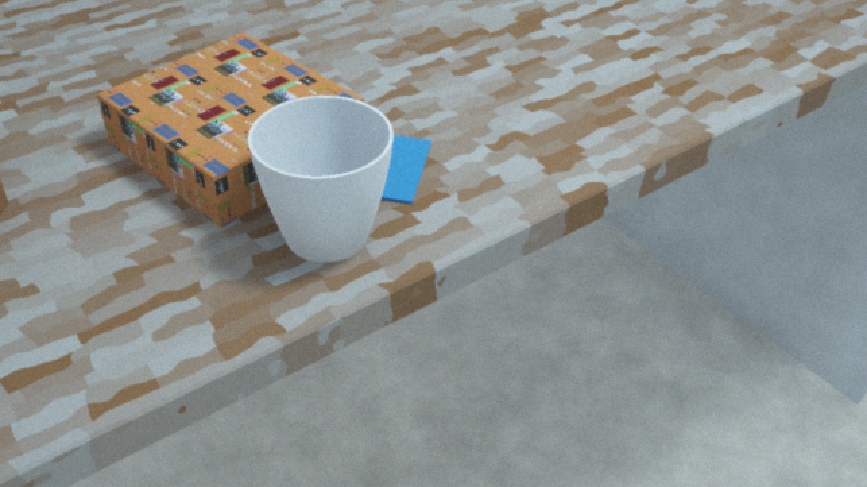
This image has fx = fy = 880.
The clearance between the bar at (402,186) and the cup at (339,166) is 18 millimetres.
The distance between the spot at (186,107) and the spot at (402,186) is 159 millimetres.
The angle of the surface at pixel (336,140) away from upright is 11 degrees.
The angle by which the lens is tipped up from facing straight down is 48 degrees.
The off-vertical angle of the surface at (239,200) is 0 degrees.
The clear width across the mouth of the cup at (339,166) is 82 millimetres.
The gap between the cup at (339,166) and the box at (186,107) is 16 millimetres.
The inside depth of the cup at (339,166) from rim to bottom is 76 millimetres.
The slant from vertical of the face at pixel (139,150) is 0 degrees.
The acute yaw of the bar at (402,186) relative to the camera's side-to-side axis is 80 degrees.
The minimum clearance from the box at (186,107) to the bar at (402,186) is 17 millimetres.
